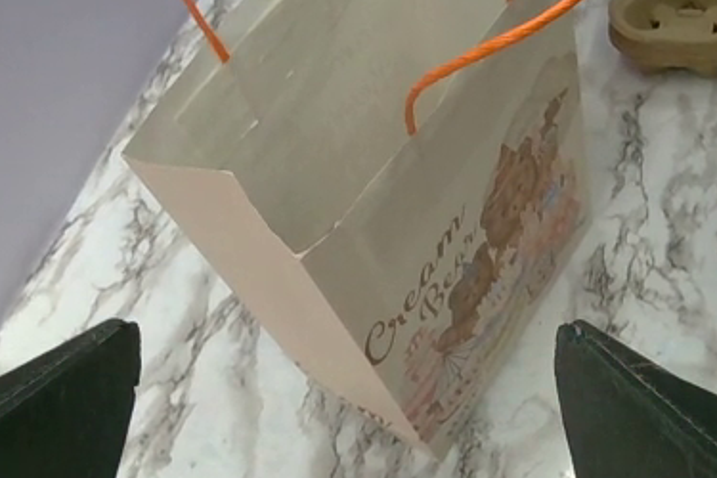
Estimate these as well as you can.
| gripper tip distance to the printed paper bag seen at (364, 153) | 13.1 inches. |
